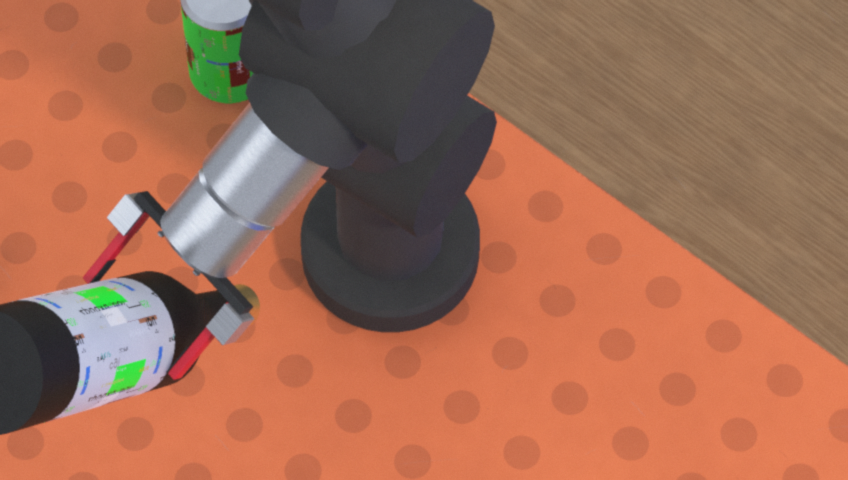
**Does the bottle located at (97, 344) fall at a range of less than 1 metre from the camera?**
No.

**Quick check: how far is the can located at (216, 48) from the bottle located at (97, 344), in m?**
0.55 metres.

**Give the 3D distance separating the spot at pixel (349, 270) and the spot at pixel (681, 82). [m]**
1.19 metres.

